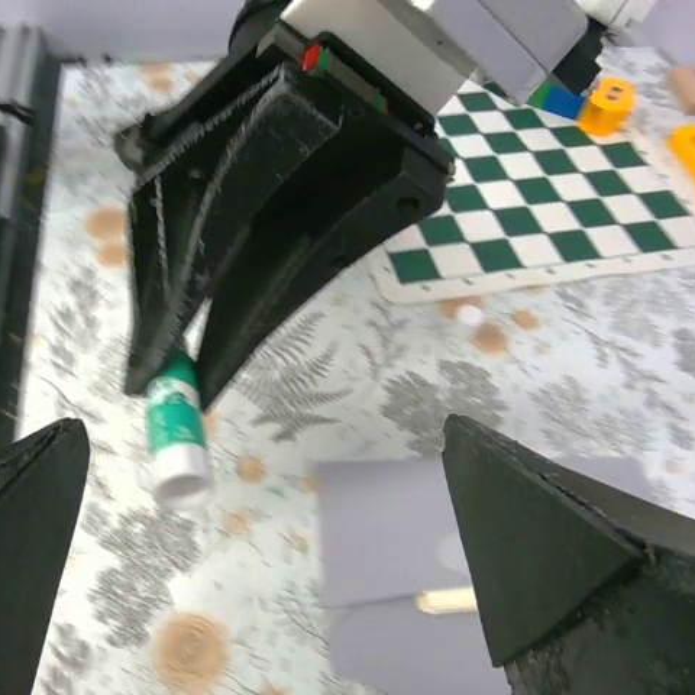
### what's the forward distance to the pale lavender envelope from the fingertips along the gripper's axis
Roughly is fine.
14 millimeters

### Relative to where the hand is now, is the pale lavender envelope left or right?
Right

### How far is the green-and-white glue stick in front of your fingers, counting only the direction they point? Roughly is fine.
13 millimeters

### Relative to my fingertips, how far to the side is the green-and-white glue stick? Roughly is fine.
Left: 25 millimeters

